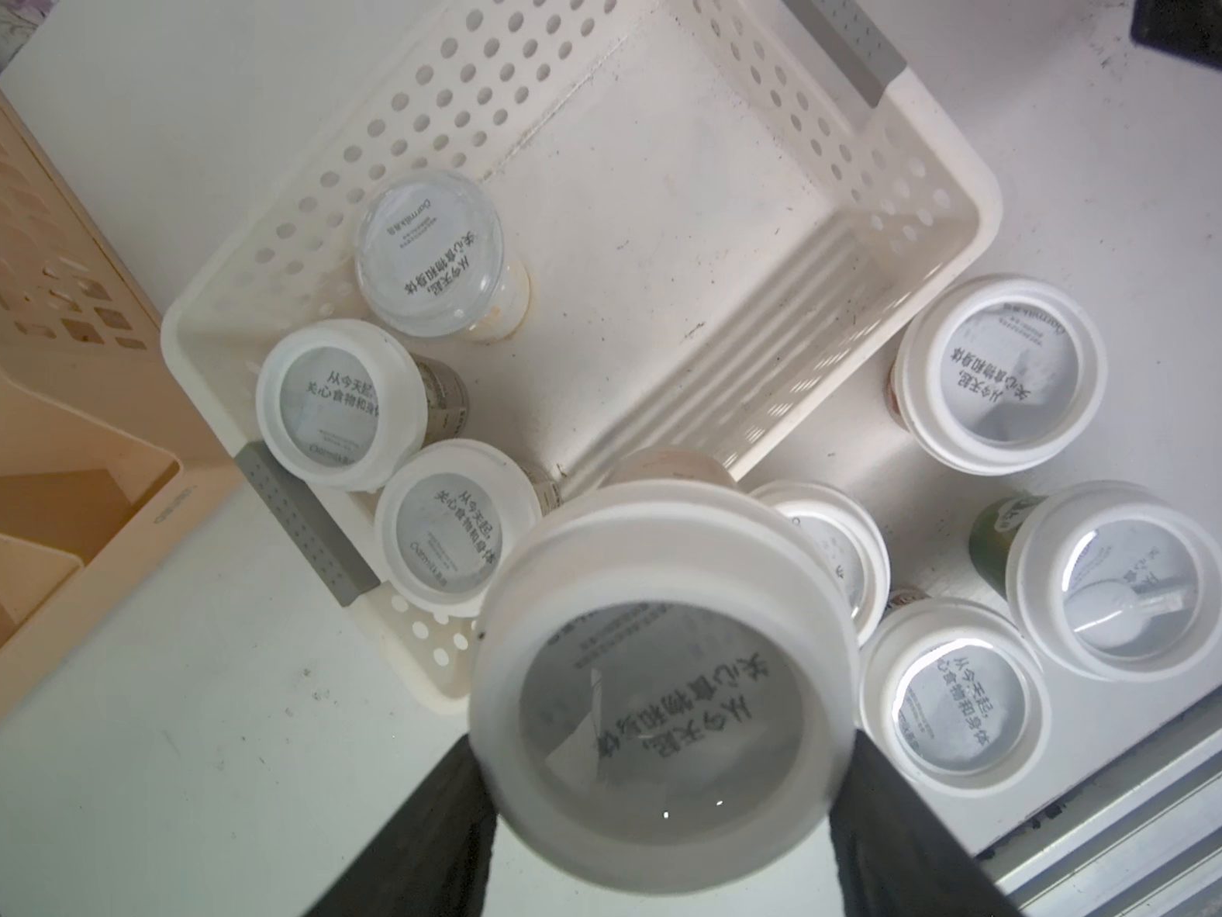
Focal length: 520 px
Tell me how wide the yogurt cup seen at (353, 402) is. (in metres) 0.072m
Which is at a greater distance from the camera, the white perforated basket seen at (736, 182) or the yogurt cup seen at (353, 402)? the white perforated basket
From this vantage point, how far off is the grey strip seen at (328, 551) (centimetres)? 22.1cm
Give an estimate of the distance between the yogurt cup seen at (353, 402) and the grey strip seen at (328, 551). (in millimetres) 61mm
